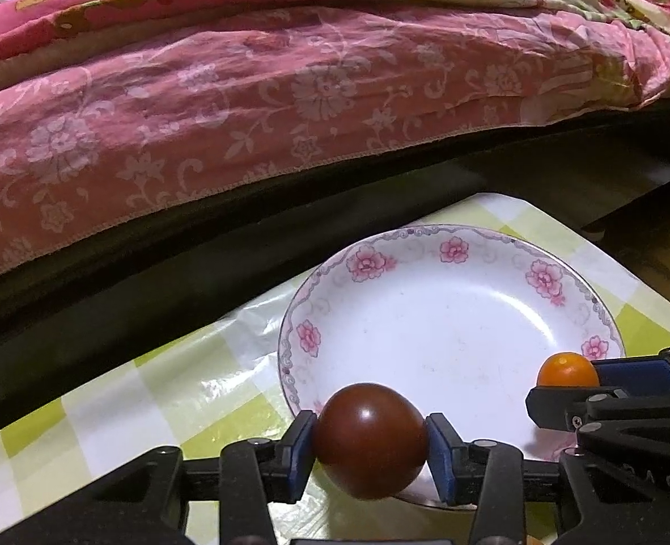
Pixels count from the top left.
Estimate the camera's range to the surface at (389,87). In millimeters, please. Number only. 271
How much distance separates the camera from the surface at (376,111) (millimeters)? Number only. 277
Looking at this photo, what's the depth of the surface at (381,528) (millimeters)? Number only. 162
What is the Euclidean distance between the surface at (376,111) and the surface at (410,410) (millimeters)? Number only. 214
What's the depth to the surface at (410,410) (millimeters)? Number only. 131
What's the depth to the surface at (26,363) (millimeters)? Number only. 213
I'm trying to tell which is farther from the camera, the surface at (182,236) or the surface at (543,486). surface at (182,236)
